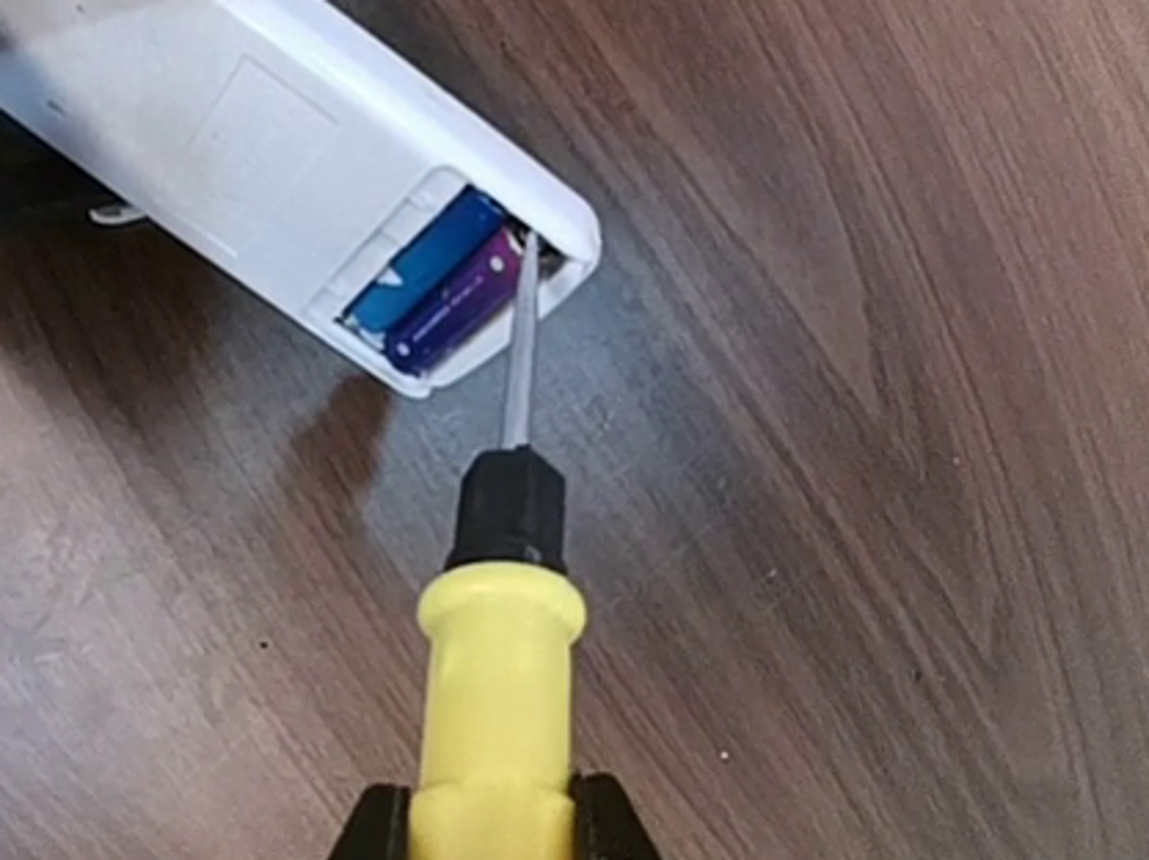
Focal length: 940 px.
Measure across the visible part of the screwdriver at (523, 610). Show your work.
Actual size ≈ 1.7 cm
Edges: (420, 609), (582, 612)
Size in pixels = √((582 − 420)² + (612 − 609)²) = 162 px
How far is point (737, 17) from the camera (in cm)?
20.2
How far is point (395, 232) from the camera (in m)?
0.153
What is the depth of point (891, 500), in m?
0.212
